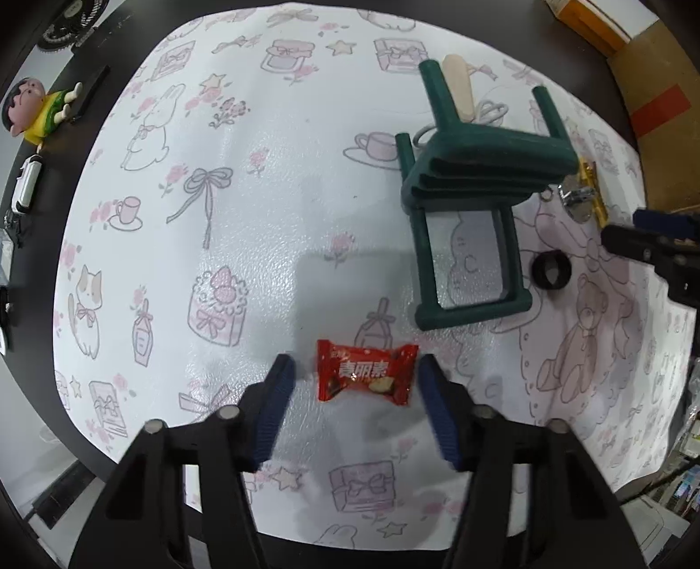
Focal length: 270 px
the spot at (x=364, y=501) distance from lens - 122mm
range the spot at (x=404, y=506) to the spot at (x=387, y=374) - 100mm
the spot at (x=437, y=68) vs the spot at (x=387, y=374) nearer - the spot at (x=437, y=68)
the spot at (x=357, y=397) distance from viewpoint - 124mm
